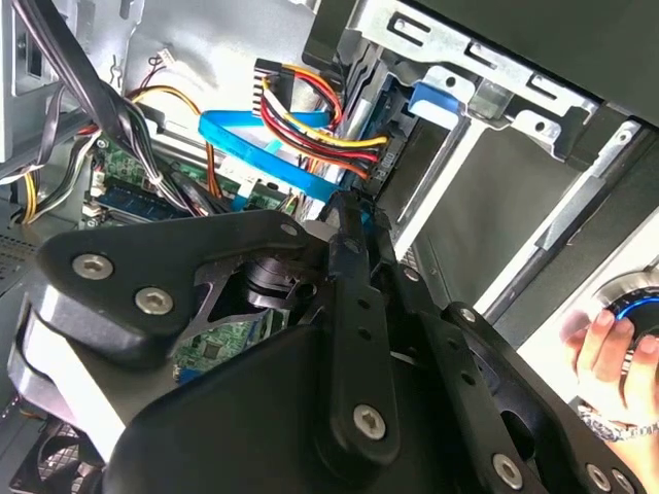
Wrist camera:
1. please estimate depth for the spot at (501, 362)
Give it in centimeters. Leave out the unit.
10.5
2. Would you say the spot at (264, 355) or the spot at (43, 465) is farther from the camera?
spot at (43, 465)
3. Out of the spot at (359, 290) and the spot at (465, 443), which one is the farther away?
spot at (359, 290)
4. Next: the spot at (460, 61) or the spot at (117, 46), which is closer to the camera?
spot at (460, 61)
